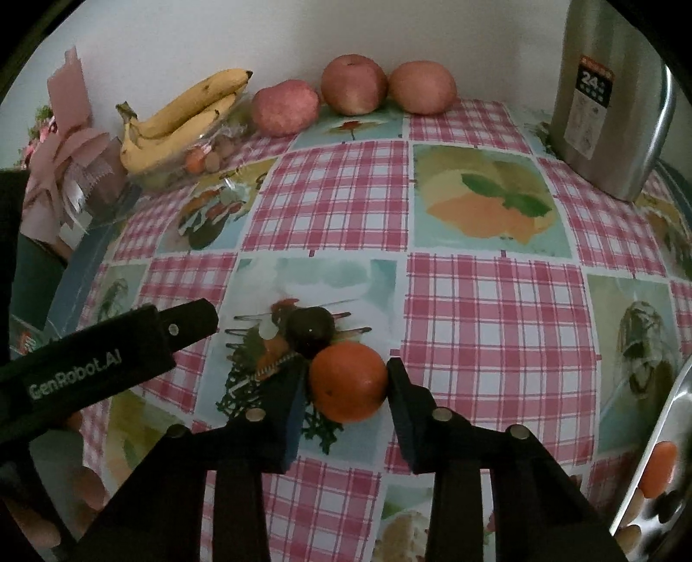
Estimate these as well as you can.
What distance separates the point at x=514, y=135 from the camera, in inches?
About 7.4 in.
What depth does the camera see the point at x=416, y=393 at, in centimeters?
About 9.1 cm.
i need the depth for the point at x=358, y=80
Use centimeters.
About 20.8 cm.
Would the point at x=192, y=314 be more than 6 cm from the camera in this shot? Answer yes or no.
Yes.
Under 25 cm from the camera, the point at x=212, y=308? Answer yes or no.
Yes.
